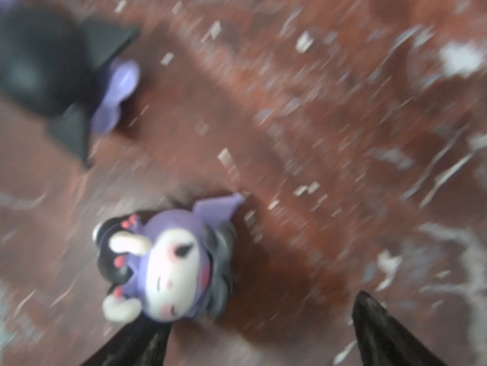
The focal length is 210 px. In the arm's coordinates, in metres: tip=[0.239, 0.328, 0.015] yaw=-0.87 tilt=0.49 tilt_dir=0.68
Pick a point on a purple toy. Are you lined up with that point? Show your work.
Purple toy: at (169, 267)
Spot straight below the gripper: (257, 294)
Gap right in the image ≈ -0.028 m
Gap up in the image ≈ 0.025 m
Image right, in the arm's axes = (cos(yaw), sin(yaw)) = (cos(-0.87), sin(-0.87)) = (0.645, -0.764)
Image up, in the arm's axes = (-sin(yaw), cos(yaw)) = (0.764, 0.645)
Move = gap right × image right + gap up × image up = -0.028 × (0.645, -0.764) + 0.025 × (0.764, 0.645) = (0.001, 0.038) m
Goal = tip + move = (0.239, 0.328) + (0.001, 0.038) = (0.240, 0.366) m
Length of the move = √(0.001² + 0.038²) = 0.038 m
Lined up (within 0.02 m)? 0.038 ≥ 0.02, so no
